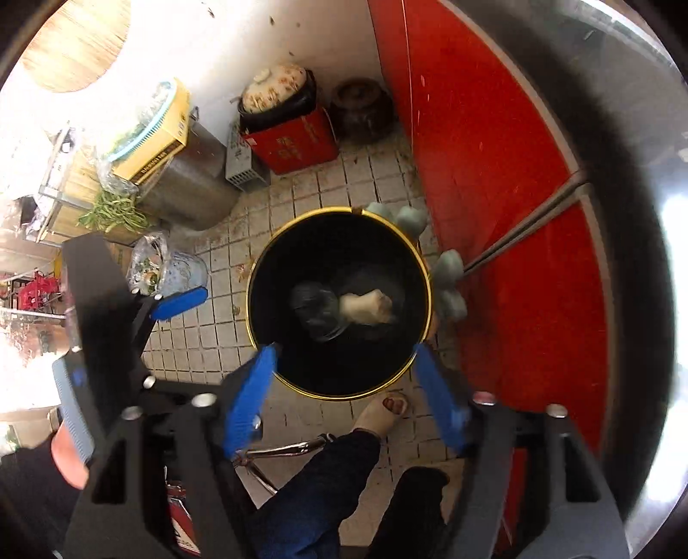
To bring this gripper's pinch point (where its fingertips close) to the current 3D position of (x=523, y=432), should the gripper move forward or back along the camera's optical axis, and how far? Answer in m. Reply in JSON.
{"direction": "back", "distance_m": 0.068}

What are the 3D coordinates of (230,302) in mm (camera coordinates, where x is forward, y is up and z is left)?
(919, -75, 432)

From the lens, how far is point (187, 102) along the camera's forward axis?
581 millimetres

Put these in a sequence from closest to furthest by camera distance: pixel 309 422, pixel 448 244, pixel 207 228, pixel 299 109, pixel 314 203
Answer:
pixel 448 244 < pixel 299 109 < pixel 309 422 < pixel 314 203 < pixel 207 228

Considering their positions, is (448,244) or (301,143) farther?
(301,143)

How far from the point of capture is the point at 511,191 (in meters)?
0.192

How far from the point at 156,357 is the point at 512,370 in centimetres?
136.0

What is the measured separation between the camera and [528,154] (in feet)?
0.472

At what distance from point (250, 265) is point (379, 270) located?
604mm

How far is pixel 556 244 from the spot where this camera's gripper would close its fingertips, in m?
0.160

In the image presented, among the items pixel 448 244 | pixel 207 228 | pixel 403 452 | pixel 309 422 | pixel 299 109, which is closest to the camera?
pixel 448 244

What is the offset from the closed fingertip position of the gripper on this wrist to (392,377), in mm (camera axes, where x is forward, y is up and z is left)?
(172, -78, -55)

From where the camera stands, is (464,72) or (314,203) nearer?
(464,72)

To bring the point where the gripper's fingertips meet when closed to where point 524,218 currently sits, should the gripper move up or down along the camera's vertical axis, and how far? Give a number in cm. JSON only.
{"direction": "up", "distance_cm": 9.1}

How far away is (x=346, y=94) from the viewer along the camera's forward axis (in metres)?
0.708

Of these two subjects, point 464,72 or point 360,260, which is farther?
point 360,260

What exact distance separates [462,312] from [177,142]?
79.4 cm

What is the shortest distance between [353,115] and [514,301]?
74.7cm

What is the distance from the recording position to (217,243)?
0.966 metres

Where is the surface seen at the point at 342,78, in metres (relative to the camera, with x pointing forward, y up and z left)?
(0.743, 0.734, 0.014)

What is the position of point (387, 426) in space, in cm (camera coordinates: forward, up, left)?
(70.7, -43.5, -12.4)

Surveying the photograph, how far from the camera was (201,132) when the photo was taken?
0.704 metres

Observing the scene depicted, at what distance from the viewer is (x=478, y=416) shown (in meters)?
0.070

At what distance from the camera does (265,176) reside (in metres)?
0.904

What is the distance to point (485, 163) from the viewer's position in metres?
0.234

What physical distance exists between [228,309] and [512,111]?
99.0 cm

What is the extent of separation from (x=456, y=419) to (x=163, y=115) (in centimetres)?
81.9
